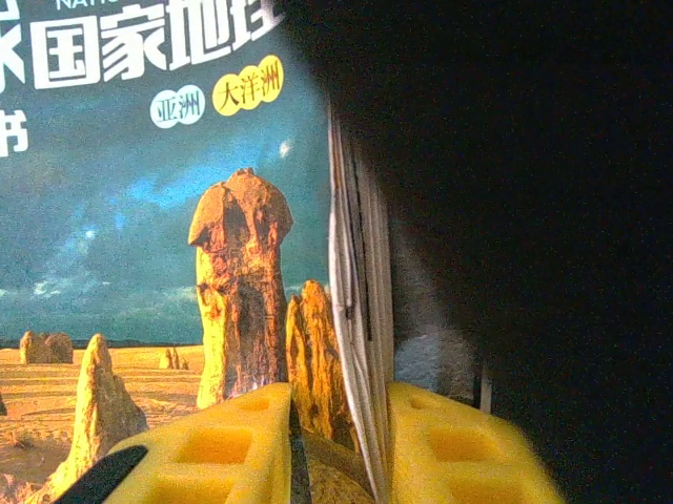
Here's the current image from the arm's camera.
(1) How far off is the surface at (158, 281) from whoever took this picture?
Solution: 4.2 inches
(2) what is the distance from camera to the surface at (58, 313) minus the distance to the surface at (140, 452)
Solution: 2.0 inches
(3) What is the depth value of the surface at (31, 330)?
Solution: 4.5 inches
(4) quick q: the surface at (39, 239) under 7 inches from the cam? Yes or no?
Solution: yes
